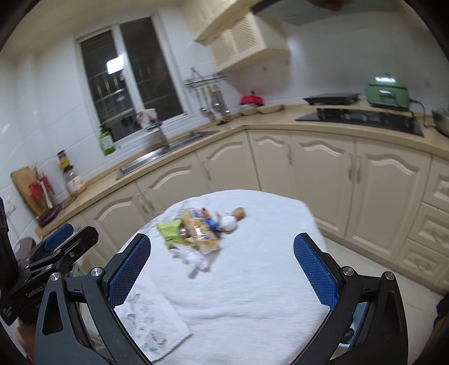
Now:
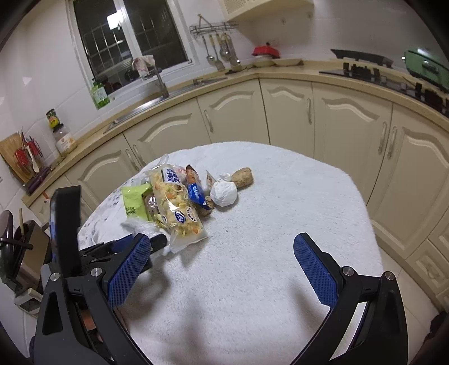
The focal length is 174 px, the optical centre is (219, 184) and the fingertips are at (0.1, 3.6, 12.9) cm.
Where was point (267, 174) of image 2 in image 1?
[254, 209]
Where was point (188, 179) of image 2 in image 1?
[205, 216]
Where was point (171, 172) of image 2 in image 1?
[195, 212]
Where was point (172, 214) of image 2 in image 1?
[200, 235]
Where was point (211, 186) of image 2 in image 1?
[219, 219]
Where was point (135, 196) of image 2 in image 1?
[171, 228]
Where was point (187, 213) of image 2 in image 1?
[209, 234]
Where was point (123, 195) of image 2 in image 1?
[158, 229]
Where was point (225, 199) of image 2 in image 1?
[229, 226]
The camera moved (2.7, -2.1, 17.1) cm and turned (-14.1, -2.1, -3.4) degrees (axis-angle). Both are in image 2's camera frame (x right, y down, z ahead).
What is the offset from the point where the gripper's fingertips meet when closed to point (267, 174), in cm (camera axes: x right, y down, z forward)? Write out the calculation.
Match in image 1: (254, 209)
Lens distortion: small
Without the rotation = (254, 209) rotated by (14.1, 2.1, 3.4) degrees = (260, 168)
Parallax in x = 260 - 267 = -7 px, too small to triangulate
Depth by eye ≈ 28.2 cm
Right of the camera ≈ 8.0 cm
Down from the camera ≈ -1.7 cm
Offset = (right, down, depth) - fingertips = (8.0, -1.7, 28.2) - (0.1, 3.6, 12.9) = (7.9, -5.3, 15.3) cm
If I closed now, would that point be between the fingertips? no
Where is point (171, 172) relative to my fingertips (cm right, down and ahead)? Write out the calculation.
Match in image 1: (195, 212)
Lens distortion: small
Without the rotation = (195, 212) rotated by (14.1, 2.1, 3.4) degrees = (201, 168)
Parallax in x = 201 - 171 = 30 px
Pixels from centre = 201 - 219 = -18 px
Depth = (focal length * move right - pixels from centre * move ahead) / parallax = (174 * 2.7 - (-18) * 17.1) / 30 = (469.8 - (-307.8)) / 30 = 777.6 / 30 = 25.9 cm
Right of the camera ≈ -7.5 cm
Down from the camera ≈ -1.8 cm
Offset = (right, down, depth) - fingertips = (-7.5, -1.8, 25.9) - (0.1, 3.6, 12.9) = (-7.6, -5.4, 13.0) cm
If I closed now, would that point be between the fingertips? no
